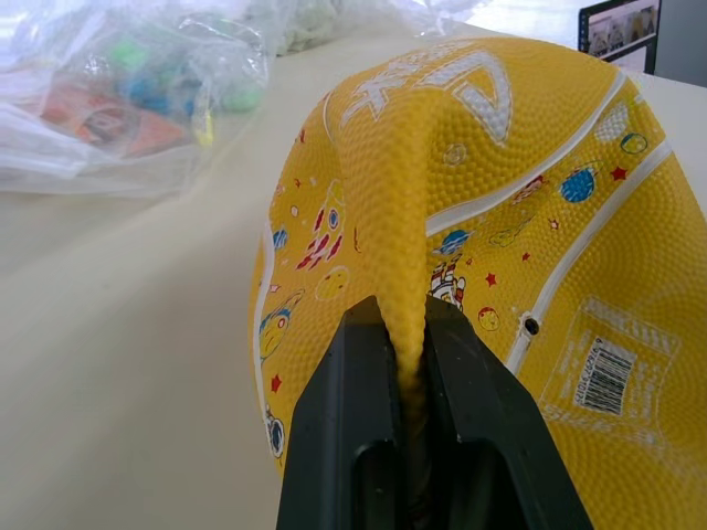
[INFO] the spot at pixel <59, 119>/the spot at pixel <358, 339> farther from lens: the spot at pixel <59, 119>
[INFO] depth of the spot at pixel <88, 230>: 0.278 m
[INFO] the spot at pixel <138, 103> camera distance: 0.350 m
